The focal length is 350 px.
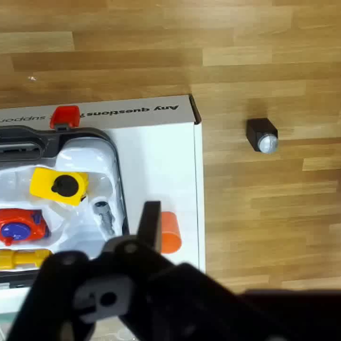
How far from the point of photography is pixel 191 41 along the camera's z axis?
0.498 m

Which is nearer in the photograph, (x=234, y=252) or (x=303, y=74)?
(x=303, y=74)

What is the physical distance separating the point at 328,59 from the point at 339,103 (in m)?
0.079

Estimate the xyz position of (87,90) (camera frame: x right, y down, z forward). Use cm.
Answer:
(-12.2, -11.9, 52.5)

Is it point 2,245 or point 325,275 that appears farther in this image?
point 325,275

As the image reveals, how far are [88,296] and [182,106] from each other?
40.9 centimetres

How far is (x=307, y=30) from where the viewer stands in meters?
0.495

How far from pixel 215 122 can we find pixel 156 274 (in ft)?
1.594

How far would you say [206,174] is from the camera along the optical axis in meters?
0.614

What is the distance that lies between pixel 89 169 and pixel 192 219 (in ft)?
0.634

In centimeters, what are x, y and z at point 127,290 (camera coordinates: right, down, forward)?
(-1.4, 3.9, 11.5)

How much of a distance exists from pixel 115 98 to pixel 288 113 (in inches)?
11.05

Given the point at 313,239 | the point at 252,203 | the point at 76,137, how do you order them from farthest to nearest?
the point at 313,239, the point at 252,203, the point at 76,137

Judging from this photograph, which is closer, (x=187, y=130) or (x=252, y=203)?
(x=187, y=130)

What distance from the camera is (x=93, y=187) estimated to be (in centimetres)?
45.1

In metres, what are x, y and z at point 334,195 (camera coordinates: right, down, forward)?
(0.319, 0.049, 0.658)

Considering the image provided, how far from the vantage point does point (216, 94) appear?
53.9cm

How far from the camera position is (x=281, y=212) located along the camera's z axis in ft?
2.205

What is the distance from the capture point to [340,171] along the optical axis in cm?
62.8

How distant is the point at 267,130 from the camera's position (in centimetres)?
51.6

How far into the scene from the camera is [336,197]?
2.165ft

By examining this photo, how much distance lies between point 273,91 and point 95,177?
1.002ft

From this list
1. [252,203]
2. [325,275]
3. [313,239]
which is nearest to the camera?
[252,203]
